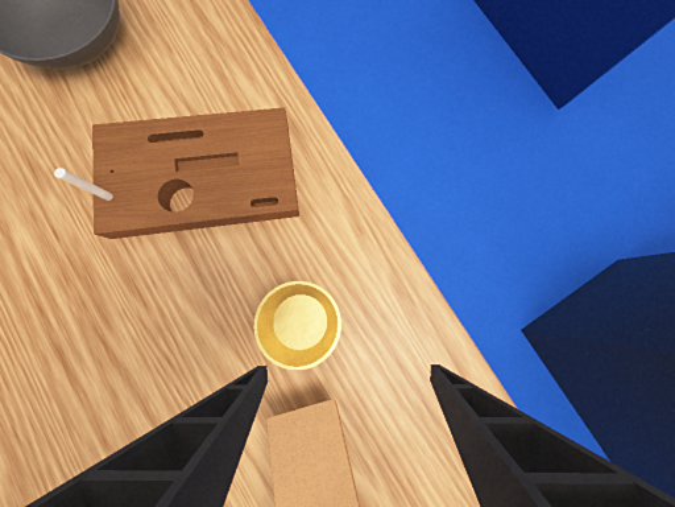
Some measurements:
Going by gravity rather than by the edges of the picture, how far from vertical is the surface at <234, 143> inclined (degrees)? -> 90°.
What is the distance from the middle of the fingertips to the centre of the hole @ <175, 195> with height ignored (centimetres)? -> 22.6cm.
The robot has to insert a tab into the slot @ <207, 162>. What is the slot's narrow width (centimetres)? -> 1.6cm.
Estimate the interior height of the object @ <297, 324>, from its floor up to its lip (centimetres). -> 3.5cm.
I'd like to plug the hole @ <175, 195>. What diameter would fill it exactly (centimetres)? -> 3.8cm.
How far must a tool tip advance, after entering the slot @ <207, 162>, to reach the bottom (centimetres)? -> 0.8cm.
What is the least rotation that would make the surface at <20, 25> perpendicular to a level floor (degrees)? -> 50°.
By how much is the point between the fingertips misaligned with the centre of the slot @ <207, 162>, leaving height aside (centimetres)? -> 23.4cm.
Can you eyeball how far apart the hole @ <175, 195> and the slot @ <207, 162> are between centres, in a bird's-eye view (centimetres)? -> 5.1cm.
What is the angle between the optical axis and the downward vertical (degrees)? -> 10°.
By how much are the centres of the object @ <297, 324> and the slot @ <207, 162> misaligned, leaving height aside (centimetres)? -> 20.8cm.
